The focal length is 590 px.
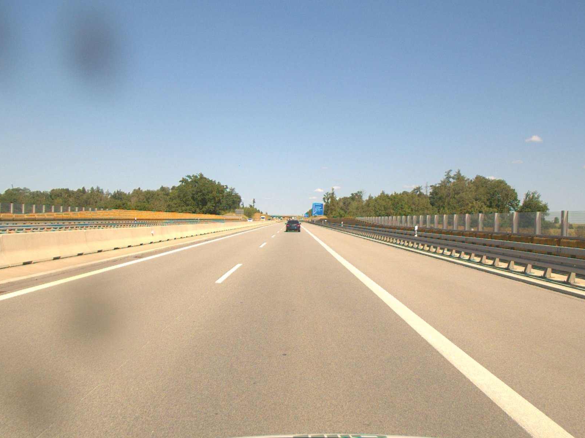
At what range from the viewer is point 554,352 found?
6.80 metres

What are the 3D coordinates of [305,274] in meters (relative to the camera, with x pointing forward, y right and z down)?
(16.31, 0.37, 1.46)

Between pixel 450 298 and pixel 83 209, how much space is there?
57.8 metres

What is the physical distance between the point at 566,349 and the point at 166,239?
93.0ft

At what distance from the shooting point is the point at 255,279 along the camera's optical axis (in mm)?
14860

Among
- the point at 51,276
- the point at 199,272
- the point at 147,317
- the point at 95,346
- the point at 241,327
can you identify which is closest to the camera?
the point at 95,346

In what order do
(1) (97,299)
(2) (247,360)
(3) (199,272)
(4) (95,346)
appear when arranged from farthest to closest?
(3) (199,272) → (1) (97,299) → (4) (95,346) → (2) (247,360)

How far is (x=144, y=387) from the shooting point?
5393mm

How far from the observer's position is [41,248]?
17.5 metres

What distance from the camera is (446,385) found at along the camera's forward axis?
18.0 feet

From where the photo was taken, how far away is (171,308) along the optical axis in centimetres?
1003

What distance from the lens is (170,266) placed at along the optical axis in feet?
61.4

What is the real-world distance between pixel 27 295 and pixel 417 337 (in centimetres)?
780

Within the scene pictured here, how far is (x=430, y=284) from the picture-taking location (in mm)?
14033

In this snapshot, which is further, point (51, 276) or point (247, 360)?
point (51, 276)

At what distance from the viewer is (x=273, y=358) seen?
256 inches

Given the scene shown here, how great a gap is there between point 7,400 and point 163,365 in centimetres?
161

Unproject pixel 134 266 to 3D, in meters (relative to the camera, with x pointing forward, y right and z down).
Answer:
(18.51, -4.90, 1.41)

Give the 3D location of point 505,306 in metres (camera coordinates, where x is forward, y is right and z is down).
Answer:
(10.51, 3.82, 1.50)

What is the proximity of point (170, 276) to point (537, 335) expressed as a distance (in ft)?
32.6

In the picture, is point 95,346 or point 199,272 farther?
point 199,272

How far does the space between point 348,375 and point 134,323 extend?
13.0ft

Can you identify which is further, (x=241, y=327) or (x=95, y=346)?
(x=241, y=327)
